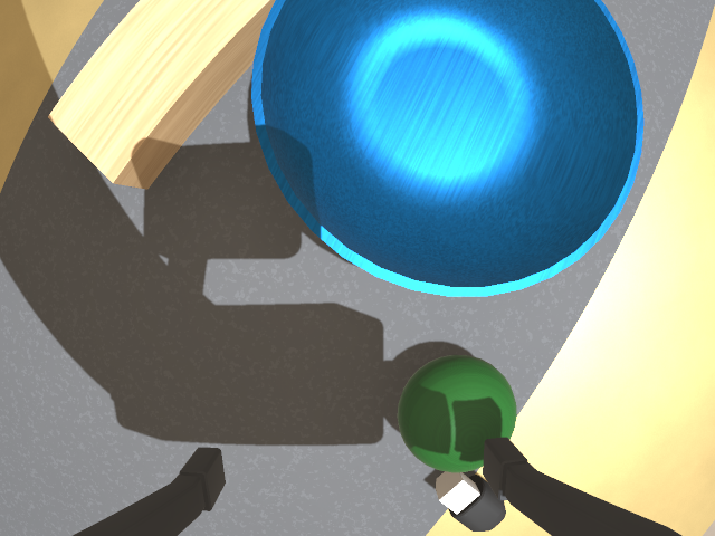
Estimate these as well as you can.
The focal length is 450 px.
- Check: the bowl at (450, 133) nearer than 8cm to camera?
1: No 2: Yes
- 1
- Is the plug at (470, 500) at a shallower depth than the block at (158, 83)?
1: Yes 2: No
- 2
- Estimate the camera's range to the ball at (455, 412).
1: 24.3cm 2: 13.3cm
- 2
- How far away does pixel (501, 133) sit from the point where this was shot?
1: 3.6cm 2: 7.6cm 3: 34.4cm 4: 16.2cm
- 4
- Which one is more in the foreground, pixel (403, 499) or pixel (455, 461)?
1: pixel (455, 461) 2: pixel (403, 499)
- 1
